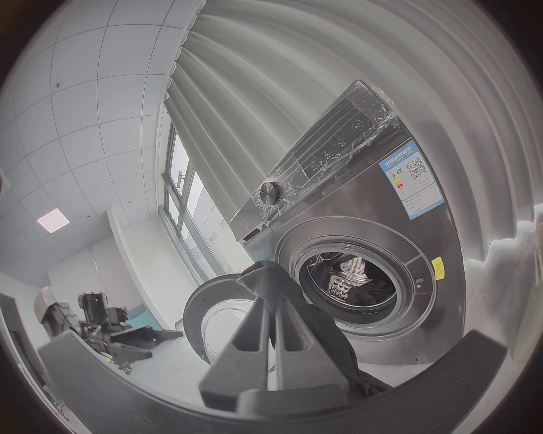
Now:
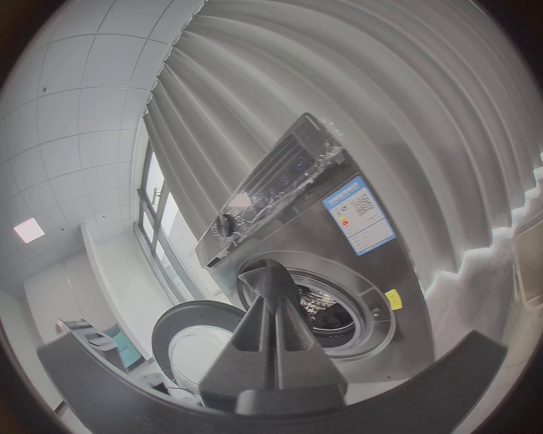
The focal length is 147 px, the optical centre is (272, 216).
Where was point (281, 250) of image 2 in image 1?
[330, 216]
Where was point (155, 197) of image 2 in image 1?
[180, 180]
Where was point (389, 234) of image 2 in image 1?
[439, 199]
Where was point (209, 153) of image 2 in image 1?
[237, 131]
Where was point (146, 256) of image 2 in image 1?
[172, 238]
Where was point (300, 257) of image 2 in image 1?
[350, 223]
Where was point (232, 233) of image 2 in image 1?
[278, 201]
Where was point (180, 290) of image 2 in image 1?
[204, 271]
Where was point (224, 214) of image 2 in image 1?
[270, 182]
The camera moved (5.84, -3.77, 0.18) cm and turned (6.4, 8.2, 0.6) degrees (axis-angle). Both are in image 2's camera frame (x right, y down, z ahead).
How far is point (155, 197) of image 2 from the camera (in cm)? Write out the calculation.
Same point in image 1: (180, 180)
Lens distortion: too large to triangulate
Depth ≈ 192.8 cm
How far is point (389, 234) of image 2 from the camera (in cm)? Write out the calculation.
Same point in image 1: (439, 199)
Lens distortion: too large to triangulate
Depth ≈ 18.0 cm
